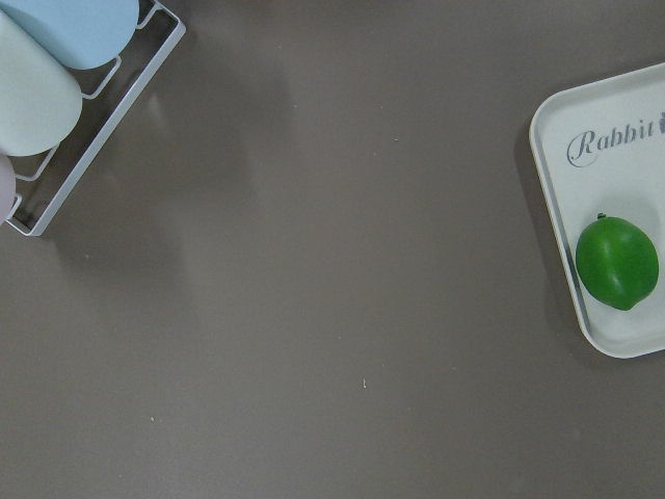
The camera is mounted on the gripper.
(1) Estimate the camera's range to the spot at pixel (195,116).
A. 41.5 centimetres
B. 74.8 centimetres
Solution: A
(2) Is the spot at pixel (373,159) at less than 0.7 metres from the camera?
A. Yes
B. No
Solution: A
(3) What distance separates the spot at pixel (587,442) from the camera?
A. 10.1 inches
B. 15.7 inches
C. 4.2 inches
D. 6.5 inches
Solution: B
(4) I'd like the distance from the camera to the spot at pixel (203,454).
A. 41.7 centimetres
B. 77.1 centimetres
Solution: A
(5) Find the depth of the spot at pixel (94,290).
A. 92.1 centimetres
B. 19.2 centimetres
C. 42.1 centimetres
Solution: C
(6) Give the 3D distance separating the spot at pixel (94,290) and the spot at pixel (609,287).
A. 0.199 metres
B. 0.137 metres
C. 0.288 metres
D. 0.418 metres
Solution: D
